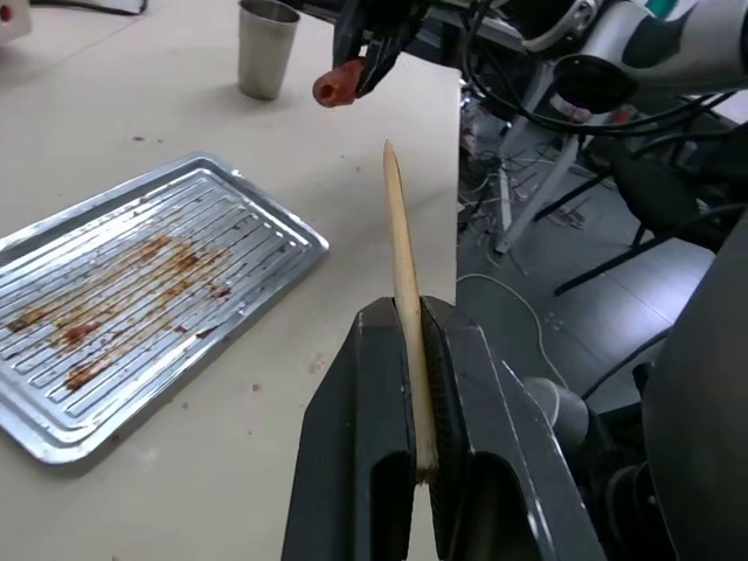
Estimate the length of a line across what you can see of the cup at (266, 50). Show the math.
Actual span ≈ 5.1 cm
Endpoints: (239, 50), (290, 51)
Apparent span = √((290 − 239)² + (51 − 50)²) = 51 px
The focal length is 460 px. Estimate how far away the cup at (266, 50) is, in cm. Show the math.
Distance = focal length × actual span ÷ apparent span = 460 × 5.1 ÷ 51 = 46.0 cm
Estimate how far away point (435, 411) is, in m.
0.07
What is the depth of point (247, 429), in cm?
24.1
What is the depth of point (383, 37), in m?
0.30
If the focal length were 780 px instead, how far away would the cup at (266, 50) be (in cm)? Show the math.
Distance = focal length × actual span ÷ apparent span = 780 × 5.1 ÷ 51 = 78.0 cm
